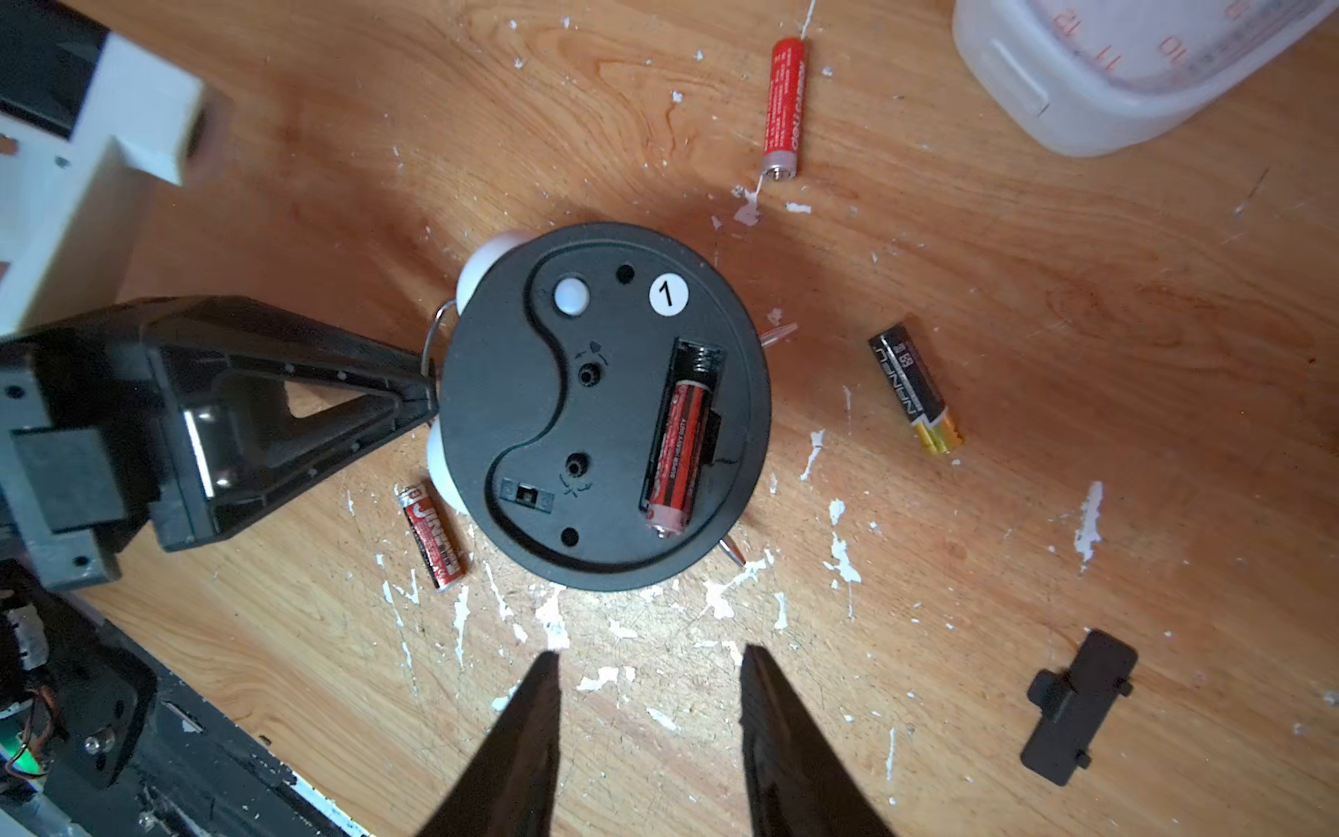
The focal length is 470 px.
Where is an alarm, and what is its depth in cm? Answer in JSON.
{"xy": [579, 405], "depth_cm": 16.3}
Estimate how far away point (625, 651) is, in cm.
21.6
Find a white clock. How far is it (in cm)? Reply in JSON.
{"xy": [1122, 65], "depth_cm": 14.9}
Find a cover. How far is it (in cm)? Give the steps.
Location: (1079, 711)
Edges: (1032, 771), (1111, 636)
Apparent span = √((1111 - 1032)² + (771 - 636)²) = 156 px
Actual span ≈ 5.8 cm
Distance = focal length · actual span / apparent span = 470 · 5.8 / 156 = 17.5 cm
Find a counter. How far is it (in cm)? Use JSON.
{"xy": [1015, 289], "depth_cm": 18.2}
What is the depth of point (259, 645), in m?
0.258
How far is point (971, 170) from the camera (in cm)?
18.4
